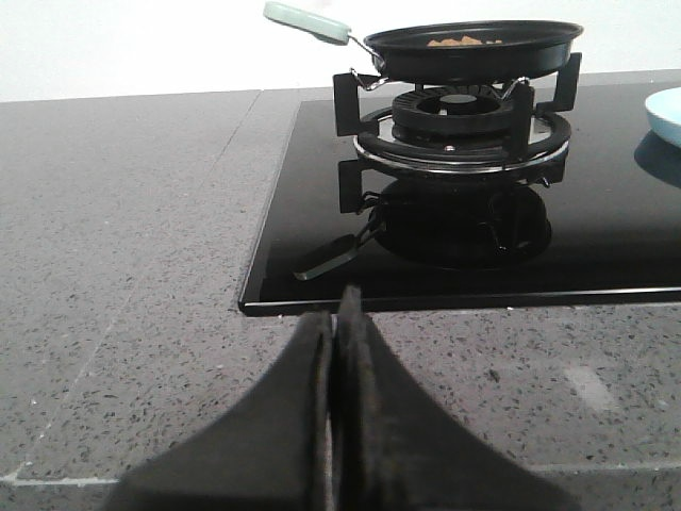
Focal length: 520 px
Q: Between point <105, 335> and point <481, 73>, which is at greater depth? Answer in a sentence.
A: Between point <105, 335> and point <481, 73>, the more distant from the lens is point <481, 73>.
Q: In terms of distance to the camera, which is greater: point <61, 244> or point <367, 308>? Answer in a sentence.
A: Of point <61, 244> and point <367, 308>, the more remote from the camera is point <61, 244>.
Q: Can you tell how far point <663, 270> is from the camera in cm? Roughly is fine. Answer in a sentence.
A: In this image, the depth of point <663, 270> is roughly 25 cm.
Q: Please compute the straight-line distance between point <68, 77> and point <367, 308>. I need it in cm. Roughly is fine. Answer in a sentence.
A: Between point <68, 77> and point <367, 308>, the distance is 62 cm.
